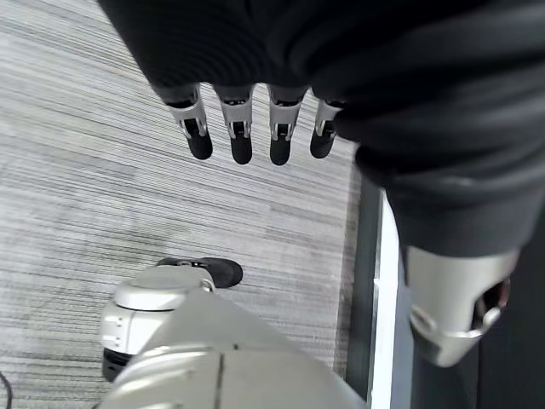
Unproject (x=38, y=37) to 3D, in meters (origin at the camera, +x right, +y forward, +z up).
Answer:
(-0.506, 0.556, 0.384)

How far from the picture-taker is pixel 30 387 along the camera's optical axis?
1.584 feet

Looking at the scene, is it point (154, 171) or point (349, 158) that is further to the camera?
point (349, 158)

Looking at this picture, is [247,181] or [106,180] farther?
[247,181]

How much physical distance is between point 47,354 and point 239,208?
470mm

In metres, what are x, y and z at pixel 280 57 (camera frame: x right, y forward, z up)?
(0.000, 0.065, 0.039)

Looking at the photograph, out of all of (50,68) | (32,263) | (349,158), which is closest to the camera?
(32,263)

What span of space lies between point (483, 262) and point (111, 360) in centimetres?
29.0

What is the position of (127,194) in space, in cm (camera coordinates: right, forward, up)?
(-32.8, 58.2, 5.4)

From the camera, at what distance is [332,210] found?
2.504 ft

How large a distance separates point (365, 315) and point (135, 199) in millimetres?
590

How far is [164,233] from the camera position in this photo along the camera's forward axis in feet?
1.97

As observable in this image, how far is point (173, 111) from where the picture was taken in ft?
0.41

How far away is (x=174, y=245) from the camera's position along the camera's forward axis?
1.982 ft

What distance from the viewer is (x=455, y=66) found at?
0.146ft

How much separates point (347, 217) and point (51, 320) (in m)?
0.72

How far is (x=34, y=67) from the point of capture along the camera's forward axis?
547 mm

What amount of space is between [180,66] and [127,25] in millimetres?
16

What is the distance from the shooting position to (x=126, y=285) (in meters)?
0.27

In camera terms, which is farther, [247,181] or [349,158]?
[349,158]

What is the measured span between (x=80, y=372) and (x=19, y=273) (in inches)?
8.68

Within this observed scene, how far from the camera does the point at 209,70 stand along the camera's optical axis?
0.08 meters

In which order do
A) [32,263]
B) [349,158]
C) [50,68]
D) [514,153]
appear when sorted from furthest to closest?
[349,158], [50,68], [32,263], [514,153]
